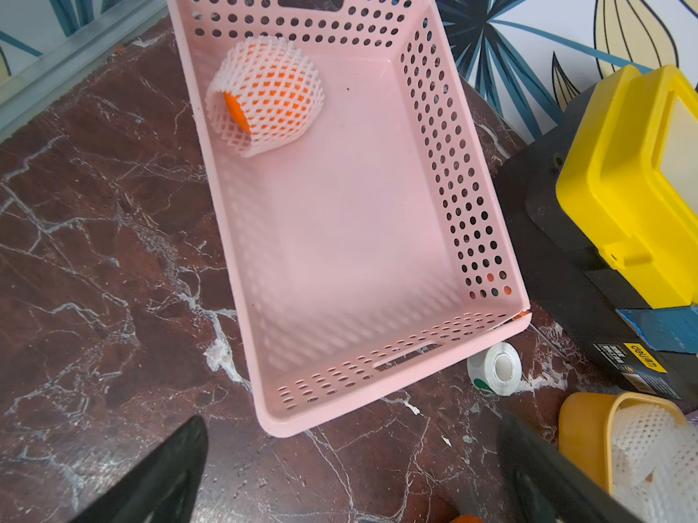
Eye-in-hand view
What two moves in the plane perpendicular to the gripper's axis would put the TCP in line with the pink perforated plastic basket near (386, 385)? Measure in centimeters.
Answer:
2.6 cm right / 8.6 cm down
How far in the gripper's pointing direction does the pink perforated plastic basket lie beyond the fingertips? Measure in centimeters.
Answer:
9.2 cm
